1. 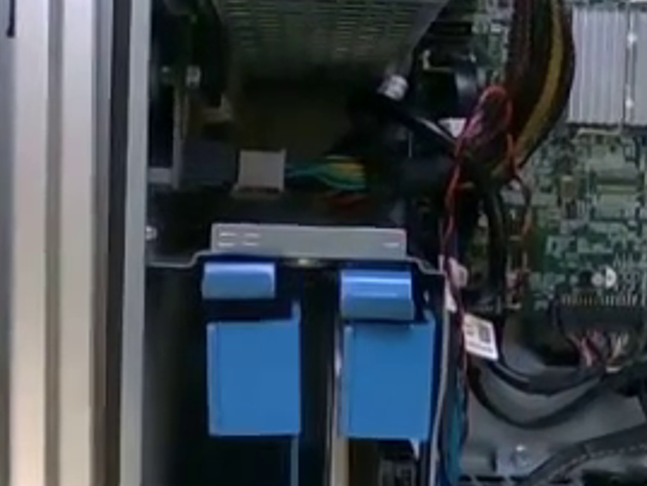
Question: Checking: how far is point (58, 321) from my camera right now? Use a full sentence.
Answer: Point (58, 321) appears at a camera distance of 367 millimetres.

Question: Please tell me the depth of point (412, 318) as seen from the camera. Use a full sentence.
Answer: The z-distance from the camera to point (412, 318) is 213 millimetres.

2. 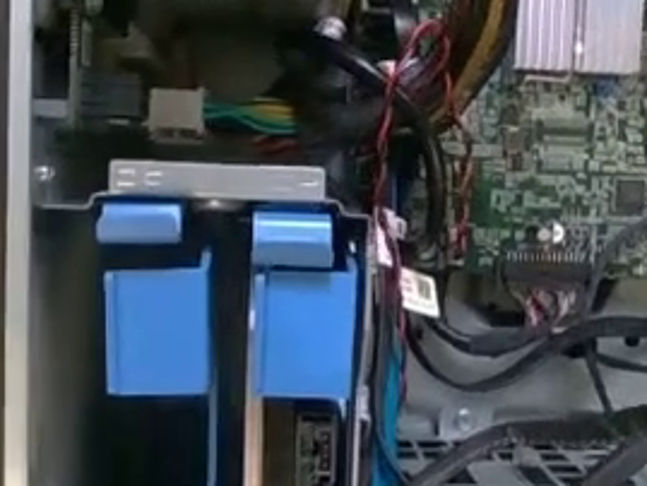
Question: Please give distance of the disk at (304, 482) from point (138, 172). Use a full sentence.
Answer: The vector from the disk at (304, 482) to point (138, 172) has a length of 74 millimetres.

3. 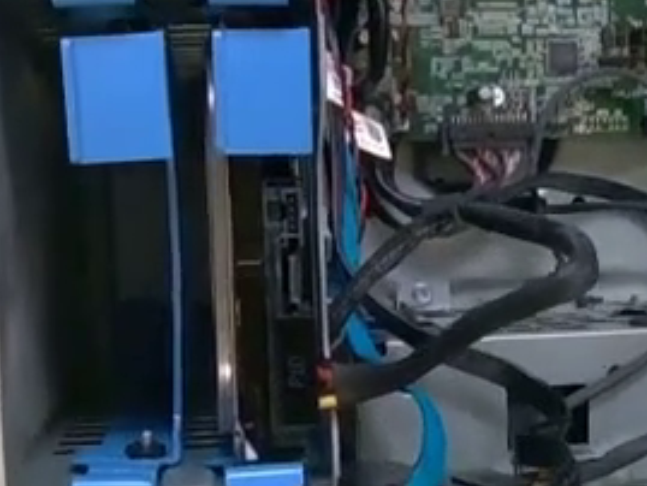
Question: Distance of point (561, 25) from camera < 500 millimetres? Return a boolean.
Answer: True

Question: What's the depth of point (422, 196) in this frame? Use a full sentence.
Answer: The estimated depth of point (422, 196) from the camera is 348 millimetres.

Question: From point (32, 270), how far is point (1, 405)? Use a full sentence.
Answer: Measured in 3D, the distance from point (32, 270) to point (1, 405) is 58 millimetres.

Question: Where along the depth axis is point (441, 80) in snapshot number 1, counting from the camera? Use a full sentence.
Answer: In camera coordinates, point (441, 80) in snapshot number 1 has a depth of 334 millimetres.

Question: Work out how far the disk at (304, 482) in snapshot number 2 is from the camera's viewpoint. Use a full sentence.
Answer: Relative to the camera, the disk at (304, 482) in snapshot number 2 sits at a depth of 203 millimetres.

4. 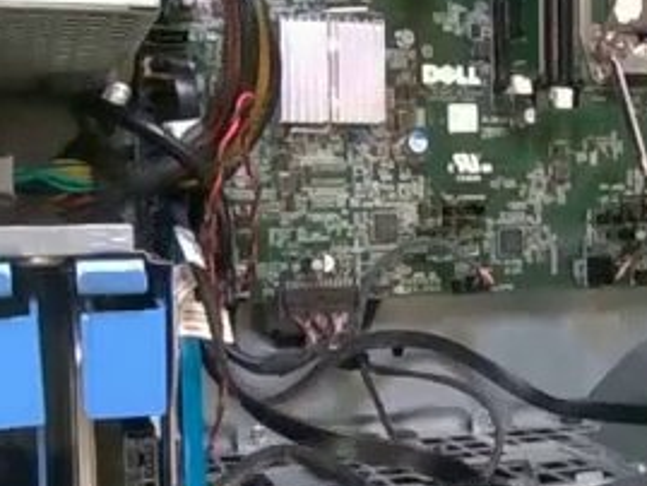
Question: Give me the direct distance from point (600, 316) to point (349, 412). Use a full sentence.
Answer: In the real scene, point (600, 316) and point (349, 412) are separated by 127 millimetres, point to point.

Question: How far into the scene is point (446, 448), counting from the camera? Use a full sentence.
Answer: From the viewpoint of this photo, point (446, 448) is 385 millimetres away.

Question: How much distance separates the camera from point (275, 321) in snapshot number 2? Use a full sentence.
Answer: Point (275, 321) in snapshot number 2 sits 195 millimetres from the camera.

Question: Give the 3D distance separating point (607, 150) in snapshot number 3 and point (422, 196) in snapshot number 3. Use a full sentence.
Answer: The straight-line distance between point (607, 150) in snapshot number 3 and point (422, 196) in snapshot number 3 is 75 millimetres.

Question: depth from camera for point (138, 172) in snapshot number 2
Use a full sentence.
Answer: The estimated depth of point (138, 172) in snapshot number 2 from the camera is 193 millimetres.

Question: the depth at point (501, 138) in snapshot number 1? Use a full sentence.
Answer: Point (501, 138) in snapshot number 1 appears at a camera distance of 294 millimetres.

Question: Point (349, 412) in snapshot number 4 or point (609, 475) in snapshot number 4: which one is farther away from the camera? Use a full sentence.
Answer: Between point (349, 412) in snapshot number 4 and point (609, 475) in snapshot number 4, the one lying at greater depth is point (349, 412) in snapshot number 4.

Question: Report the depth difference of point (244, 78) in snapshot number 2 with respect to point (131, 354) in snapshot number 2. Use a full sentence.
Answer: The distance from the camera to point (244, 78) in snapshot number 2 exceeds that to point (131, 354) in snapshot number 2 by 131 millimetres.

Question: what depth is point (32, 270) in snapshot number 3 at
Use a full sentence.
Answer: In camera coordinates, point (32, 270) in snapshot number 3 has a depth of 238 millimetres.

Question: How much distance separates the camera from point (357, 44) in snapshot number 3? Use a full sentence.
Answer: The camera is separated from point (357, 44) in snapshot number 3 by 297 millimetres.

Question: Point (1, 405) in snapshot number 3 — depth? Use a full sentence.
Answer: Along the camera's viewing axis, point (1, 405) in snapshot number 3 is 187 millimetres out.

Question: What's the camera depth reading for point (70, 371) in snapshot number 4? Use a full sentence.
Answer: Seen from the camera, point (70, 371) in snapshot number 4 lies at a depth of 241 millimetres.

